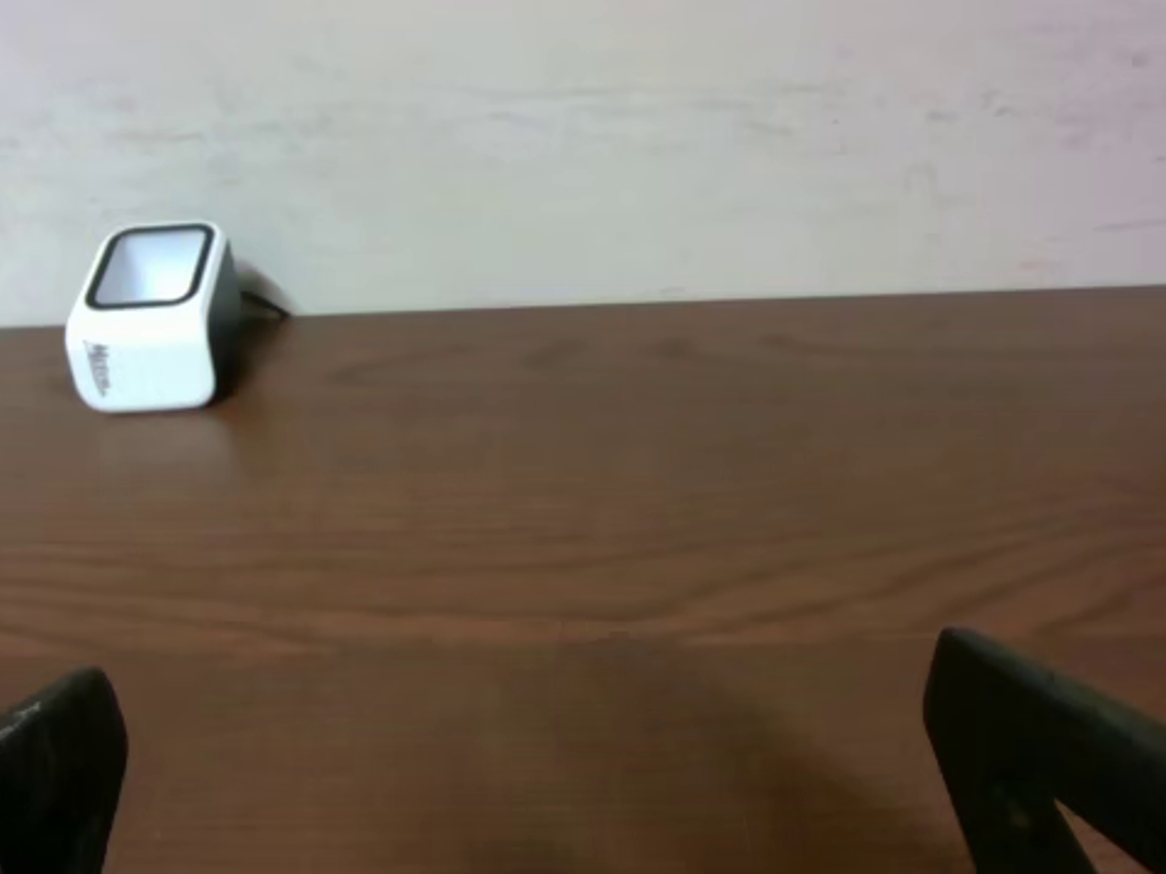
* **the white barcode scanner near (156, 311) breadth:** 0.102 m.
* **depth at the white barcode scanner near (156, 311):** 0.473 m.
